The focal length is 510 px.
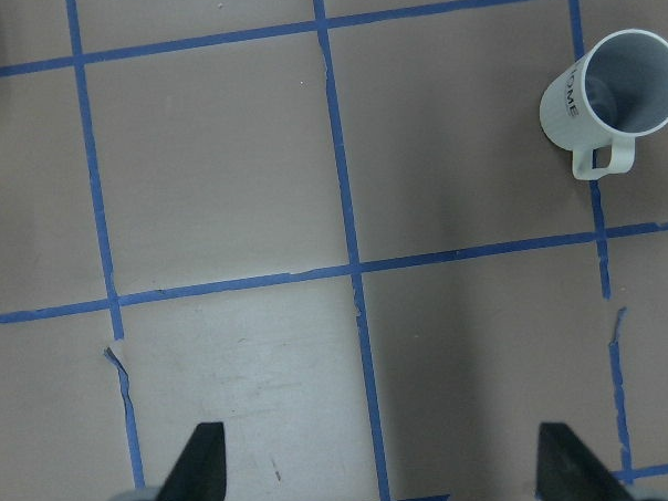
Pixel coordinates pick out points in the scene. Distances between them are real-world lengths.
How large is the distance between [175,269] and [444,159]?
0.282 metres

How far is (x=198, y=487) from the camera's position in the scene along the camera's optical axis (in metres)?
0.118

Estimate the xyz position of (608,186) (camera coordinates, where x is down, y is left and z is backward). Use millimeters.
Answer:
(-62, -266, -494)

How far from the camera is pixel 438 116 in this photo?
494 mm

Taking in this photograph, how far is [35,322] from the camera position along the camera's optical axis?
0.507 m

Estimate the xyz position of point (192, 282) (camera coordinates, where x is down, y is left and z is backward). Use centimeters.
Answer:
(3.1, 13.8, -50.3)

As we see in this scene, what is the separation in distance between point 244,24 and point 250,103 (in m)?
0.075

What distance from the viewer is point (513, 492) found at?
50.3cm

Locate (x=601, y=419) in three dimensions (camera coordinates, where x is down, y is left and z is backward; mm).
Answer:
(166, -261, -499)

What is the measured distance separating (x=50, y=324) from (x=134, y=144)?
0.196m

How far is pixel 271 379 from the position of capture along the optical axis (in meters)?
0.504

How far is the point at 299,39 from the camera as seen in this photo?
0.494m

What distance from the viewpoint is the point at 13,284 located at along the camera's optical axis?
0.507 metres

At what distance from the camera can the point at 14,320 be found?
1.665 feet

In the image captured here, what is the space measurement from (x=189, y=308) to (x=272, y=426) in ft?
0.466

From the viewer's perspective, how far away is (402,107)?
19.45 inches

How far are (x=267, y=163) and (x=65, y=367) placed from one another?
0.930 feet

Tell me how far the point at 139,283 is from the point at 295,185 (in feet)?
0.593
